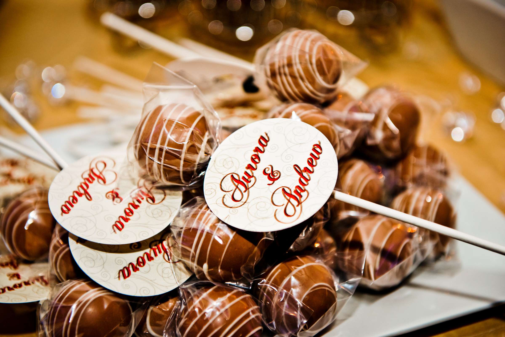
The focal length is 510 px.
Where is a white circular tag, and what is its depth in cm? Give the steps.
Position in the image: (270, 175)
Endpoints: (205, 199), (334, 152)
Size in pixels = √((334 - 205)² + (199 - 152)²) = 137 px
True size ≈ 5.0 cm
Depth = focal length · true size / size in pixels = 510 · 5.0 / 137 = 18.6 cm
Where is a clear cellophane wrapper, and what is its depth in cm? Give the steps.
Position in the image: (172, 132)
Endpoints: (170, 186), (175, 73)
Size in pixels = √((175 - 170)² + (186 - 73)²) = 113 px
True size ≈ 4.3 cm
Depth = focal length · true size / size in pixels = 510 · 4.3 / 113 = 19.4 cm
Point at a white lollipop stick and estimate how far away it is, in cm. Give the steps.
Position in the image: (145, 37)
Endpoints: (100, 16), (199, 55)
Size in pixels = √((199 - 100)² + (55 - 16)²) = 106 px
True size ≈ 5.7 cm
Depth = focal length · true size / size in pixels = 510 · 5.7 / 106 = 27.4 cm
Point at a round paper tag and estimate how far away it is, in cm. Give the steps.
Position in the image: (110, 202)
Endpoints: (49, 188), (174, 215)
Size in pixels = √((174 - 49)² + (215 - 188)²) = 128 px
True size ≈ 5.0 cm
Depth = focal length · true size / size in pixels = 510 · 5.0 / 128 = 19.9 cm
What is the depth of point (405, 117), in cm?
22.9
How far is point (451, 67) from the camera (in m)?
0.39
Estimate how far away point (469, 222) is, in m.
0.25
